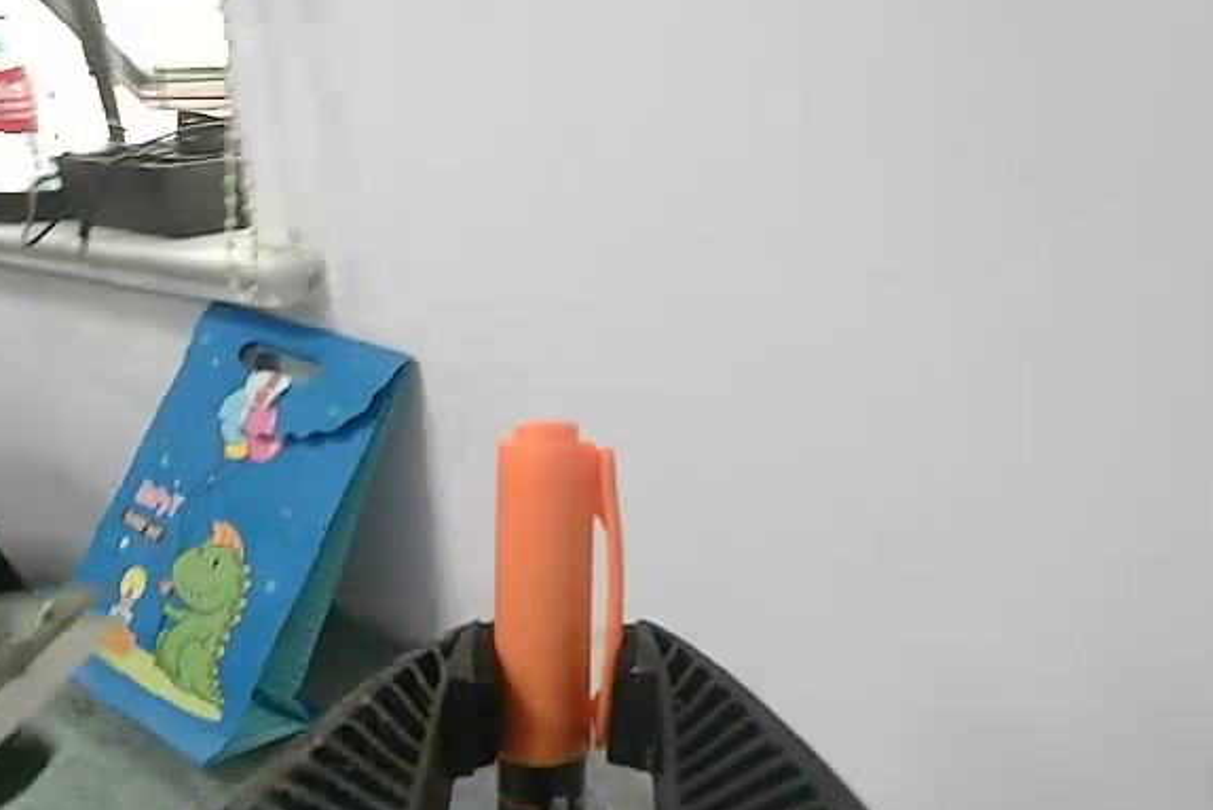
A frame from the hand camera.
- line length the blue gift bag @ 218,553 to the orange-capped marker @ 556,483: 53 cm
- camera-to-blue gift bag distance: 59 cm
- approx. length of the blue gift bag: 27 cm
